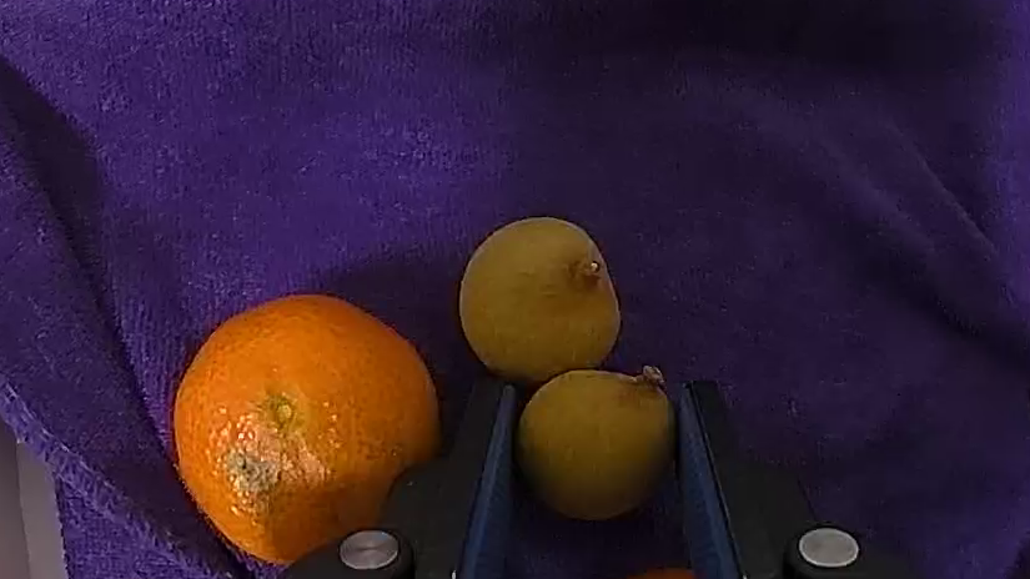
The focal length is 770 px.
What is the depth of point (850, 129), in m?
0.17
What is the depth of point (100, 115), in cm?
12.0
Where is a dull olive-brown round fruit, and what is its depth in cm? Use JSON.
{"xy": [596, 437], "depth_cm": 10.8}
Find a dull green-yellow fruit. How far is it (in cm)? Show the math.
Location: (541, 313)
Edge pixels: (460, 320), (610, 279)
Size in pixels = sqrt((610 - 460)^2 + (320 - 279)^2) = 156 px
Physical size: about 2.5 cm
Depth = focal length * physical size / size in pixels = 770 * 2.5 / 156 = 12.3 cm
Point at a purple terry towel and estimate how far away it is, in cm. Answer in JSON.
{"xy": [853, 167], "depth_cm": 16.2}
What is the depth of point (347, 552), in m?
0.08
